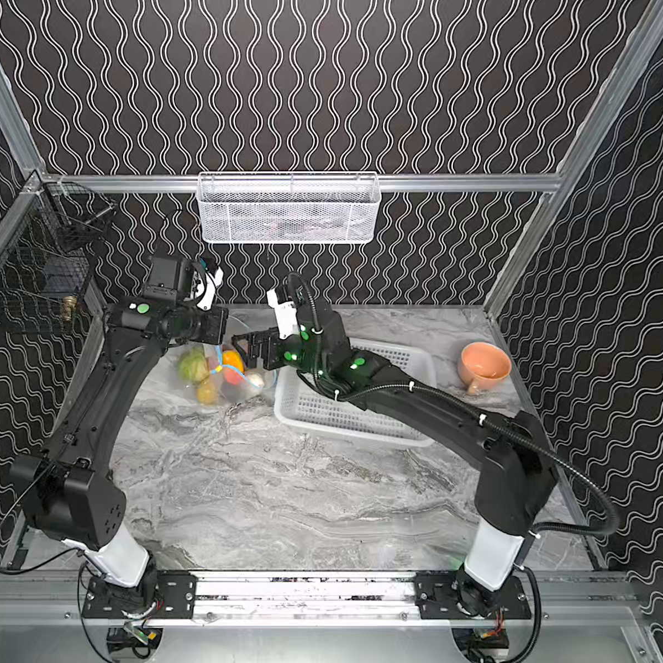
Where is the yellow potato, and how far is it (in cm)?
(208, 391), 96.4 cm
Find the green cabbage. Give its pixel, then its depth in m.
(194, 364), 1.002 m
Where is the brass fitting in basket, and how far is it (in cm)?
(68, 301), 82.9 cm
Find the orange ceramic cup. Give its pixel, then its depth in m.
(480, 365), 1.065 m
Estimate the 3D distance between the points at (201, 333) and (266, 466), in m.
0.383
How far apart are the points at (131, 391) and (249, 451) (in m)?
0.480
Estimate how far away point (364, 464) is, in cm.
92.5
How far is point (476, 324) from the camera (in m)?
1.190
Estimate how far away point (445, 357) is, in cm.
111.9
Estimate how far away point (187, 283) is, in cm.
62.6
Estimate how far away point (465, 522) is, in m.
0.848
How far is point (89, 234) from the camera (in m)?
0.936
